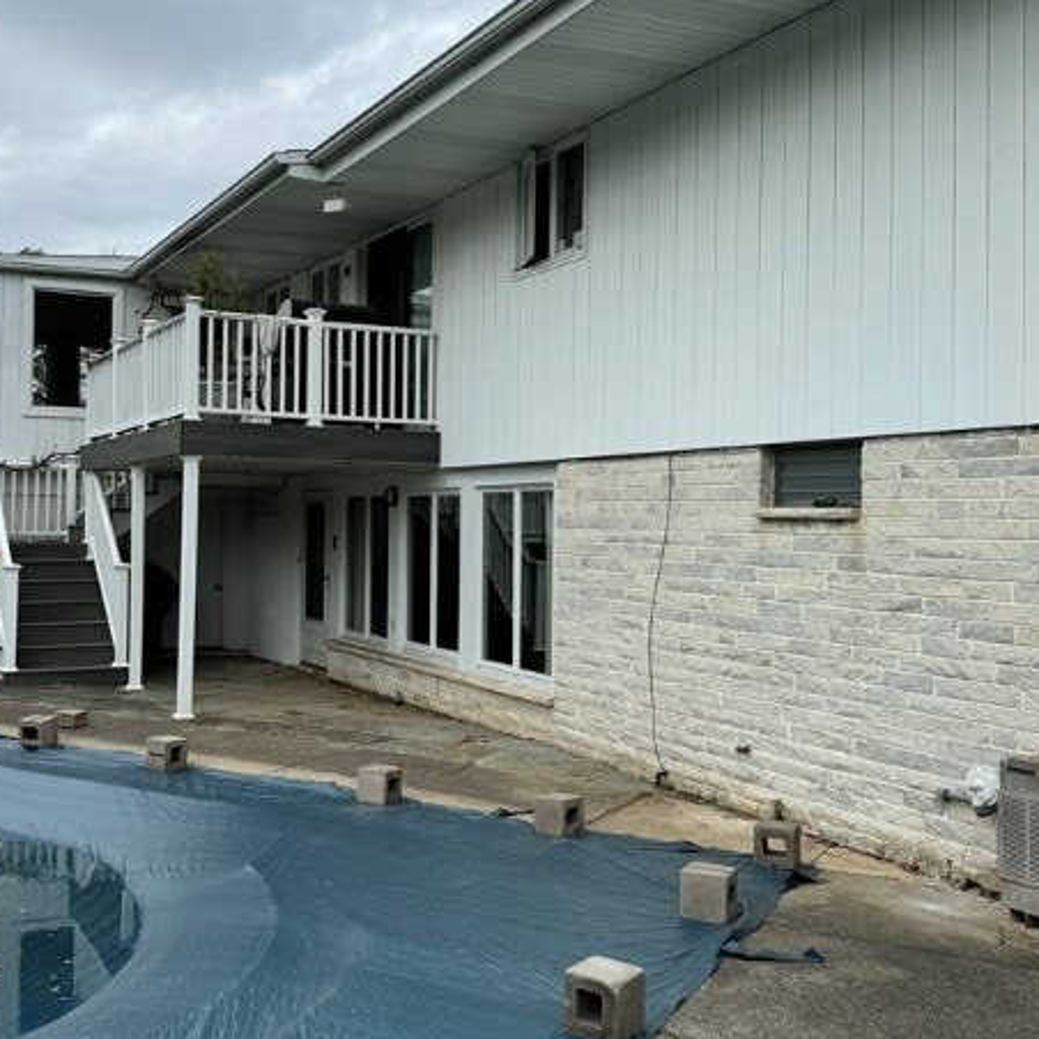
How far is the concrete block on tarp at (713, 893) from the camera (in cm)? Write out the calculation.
Edge pixels: (709, 861), (709, 926)
True span ≈ 28.8 cm
Span in pixels = 926 - 861 = 65 px
Focal length ≈ 1180 px
Distance from the camera = focal length · true span / span in pixels = 1180 · 28.8 / 65 = 522.8 cm
